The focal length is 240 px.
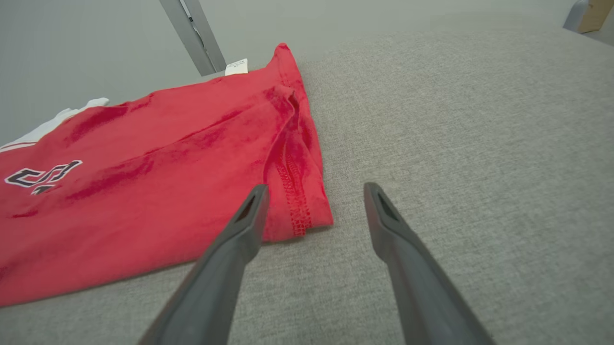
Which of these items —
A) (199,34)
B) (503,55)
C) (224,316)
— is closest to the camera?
(224,316)

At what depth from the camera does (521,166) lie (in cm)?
13.1

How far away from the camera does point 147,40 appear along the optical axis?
0.528 m

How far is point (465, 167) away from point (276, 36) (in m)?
0.556

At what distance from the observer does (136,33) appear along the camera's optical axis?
0.516 m

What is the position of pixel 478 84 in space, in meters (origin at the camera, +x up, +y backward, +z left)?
(0.070, -0.187, -0.138)

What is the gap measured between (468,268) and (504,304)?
0.059 feet

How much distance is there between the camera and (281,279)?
11.6cm

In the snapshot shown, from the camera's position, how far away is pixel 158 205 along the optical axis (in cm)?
14.7

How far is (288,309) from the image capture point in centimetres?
10.7

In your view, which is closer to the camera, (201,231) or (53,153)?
(201,231)

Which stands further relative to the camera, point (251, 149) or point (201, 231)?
point (251, 149)

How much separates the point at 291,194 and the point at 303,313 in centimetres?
5.6

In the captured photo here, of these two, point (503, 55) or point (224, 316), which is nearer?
point (224, 316)

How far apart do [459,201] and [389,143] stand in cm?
5.5

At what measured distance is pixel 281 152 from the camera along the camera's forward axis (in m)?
0.145

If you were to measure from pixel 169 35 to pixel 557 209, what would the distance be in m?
0.688

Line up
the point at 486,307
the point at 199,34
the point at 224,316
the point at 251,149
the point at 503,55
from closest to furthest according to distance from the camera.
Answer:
the point at 224,316, the point at 486,307, the point at 251,149, the point at 503,55, the point at 199,34

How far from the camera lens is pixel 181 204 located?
0.143 metres

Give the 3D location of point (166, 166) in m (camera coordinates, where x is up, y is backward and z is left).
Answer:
(0.004, -0.168, 0.101)

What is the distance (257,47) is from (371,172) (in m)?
0.548

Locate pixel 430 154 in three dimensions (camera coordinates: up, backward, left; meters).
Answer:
(0.011, -0.148, -0.077)

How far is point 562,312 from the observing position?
0.088m
